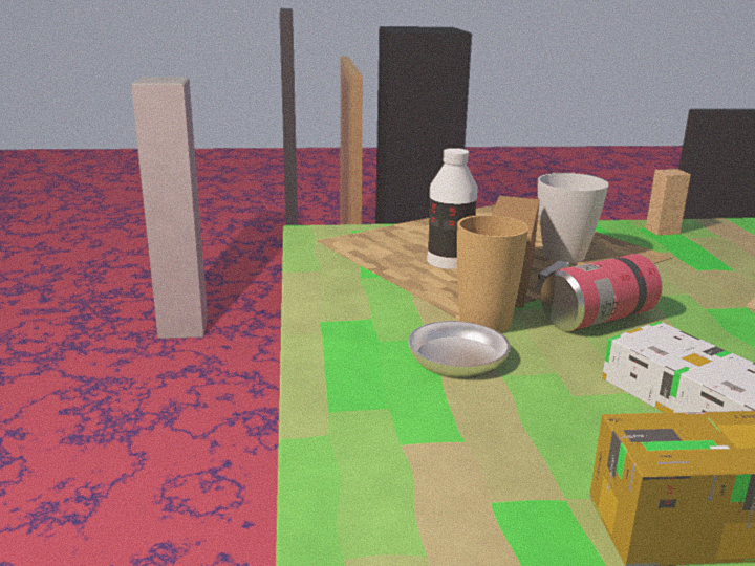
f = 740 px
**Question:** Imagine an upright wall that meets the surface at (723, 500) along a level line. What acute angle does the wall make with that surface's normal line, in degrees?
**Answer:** 90°

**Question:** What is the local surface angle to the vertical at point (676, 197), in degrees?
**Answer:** 0°

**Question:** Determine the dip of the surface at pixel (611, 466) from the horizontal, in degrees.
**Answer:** 90°

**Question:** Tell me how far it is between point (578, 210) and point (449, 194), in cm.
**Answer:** 17 cm

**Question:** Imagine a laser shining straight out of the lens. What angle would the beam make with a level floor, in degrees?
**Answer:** 22°

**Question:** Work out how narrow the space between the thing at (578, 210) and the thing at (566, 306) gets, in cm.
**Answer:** 11 cm

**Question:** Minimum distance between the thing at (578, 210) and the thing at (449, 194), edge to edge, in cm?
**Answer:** 9 cm

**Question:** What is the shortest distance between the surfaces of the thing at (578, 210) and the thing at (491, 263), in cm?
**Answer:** 17 cm

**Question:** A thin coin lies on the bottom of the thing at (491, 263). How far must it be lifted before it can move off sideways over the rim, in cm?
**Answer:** 11 cm

